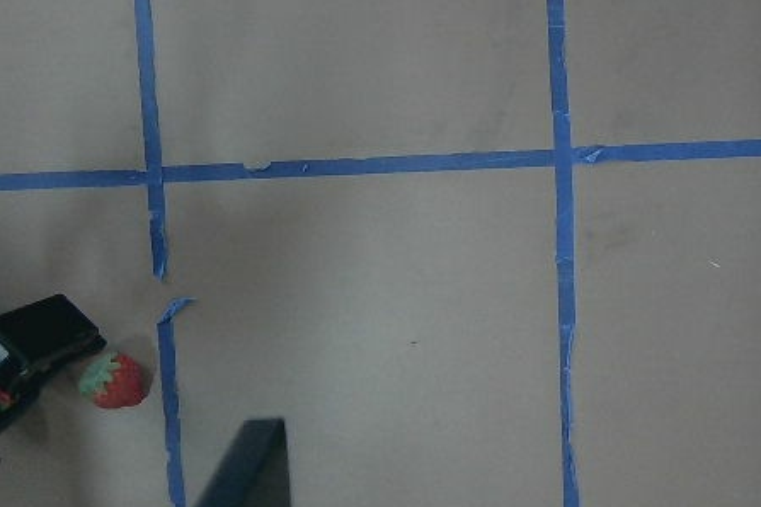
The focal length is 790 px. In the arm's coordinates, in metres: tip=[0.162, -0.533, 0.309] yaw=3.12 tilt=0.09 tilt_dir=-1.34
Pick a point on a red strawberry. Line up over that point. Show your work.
Red strawberry: pixel (111, 380)
Spot straight below the gripper: (503, 239)
Error right in the image ~ -0.227 m
Error up in the image ~ -0.075 m
Image right, in the arm's axes = (cos(yaw), sin(yaw)) = (cos(3.12), sin(3.12)) = (-1.000, 0.022)
Image up, in the arm's axes = (-sin(yaw), cos(yaw)) = (-0.022, -1.000)
Move = error right * image right + error up * image up = -0.227 * (-1.000, 0.022) + (-0.075) * (-0.022, -1.000) = (0.229, 0.070) m
New position = tip + move = (0.162, -0.533) + (0.229, 0.070) = (0.391, -0.463) m
Distance to move = sqrt(0.229**2 + 0.070**2) = 0.239 m
Lined up before moving (within 0.02 m)? 0.239 >= 0.02, so no
